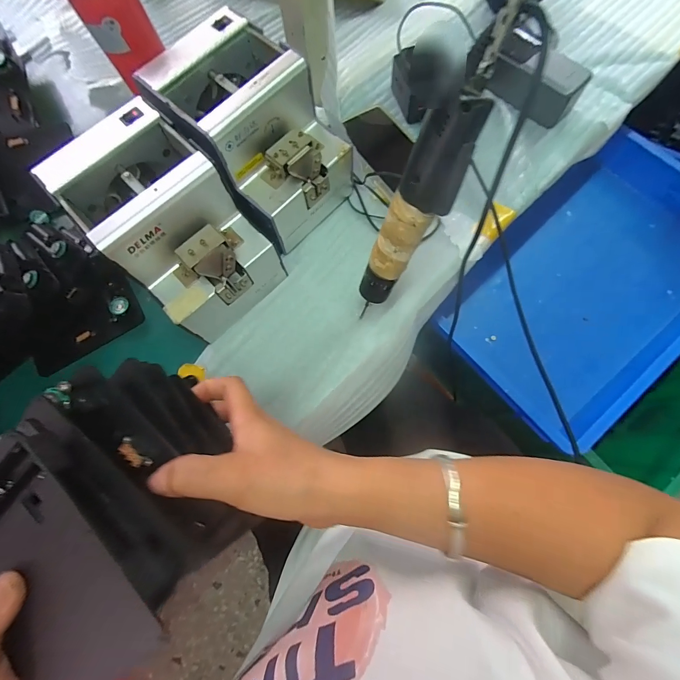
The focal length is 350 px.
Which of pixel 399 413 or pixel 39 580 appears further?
pixel 399 413

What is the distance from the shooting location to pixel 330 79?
41.2 cm

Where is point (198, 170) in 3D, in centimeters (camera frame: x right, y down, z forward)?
(-12.4, -14.9, 30.6)

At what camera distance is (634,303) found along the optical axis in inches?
25.04

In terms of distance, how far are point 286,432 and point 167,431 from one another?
3.04 inches

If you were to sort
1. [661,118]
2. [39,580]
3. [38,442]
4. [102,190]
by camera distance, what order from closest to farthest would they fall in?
1. [38,442]
2. [39,580]
3. [102,190]
4. [661,118]

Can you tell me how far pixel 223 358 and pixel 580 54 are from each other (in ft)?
2.12

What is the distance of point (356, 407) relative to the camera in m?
0.41

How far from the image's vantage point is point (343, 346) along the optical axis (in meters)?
0.40

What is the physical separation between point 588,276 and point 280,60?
630mm

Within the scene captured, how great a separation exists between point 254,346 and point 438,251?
0.798 ft

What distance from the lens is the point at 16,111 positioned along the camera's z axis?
461mm

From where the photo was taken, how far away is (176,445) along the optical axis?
8.86 inches

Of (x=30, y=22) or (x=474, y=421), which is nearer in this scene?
(x=30, y=22)

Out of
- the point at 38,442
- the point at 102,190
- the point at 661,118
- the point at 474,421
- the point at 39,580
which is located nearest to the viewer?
the point at 38,442

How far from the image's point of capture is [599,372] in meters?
0.62

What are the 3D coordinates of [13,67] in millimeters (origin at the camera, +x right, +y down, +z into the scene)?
(-425, -355, 455)

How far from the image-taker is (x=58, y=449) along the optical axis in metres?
0.19

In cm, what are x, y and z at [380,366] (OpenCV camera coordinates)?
(4.7, 3.1, 40.4)

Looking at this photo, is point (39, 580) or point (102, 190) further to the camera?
point (102, 190)

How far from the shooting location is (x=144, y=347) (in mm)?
430

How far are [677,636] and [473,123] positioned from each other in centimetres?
28.7

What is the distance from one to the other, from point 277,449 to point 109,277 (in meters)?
0.33
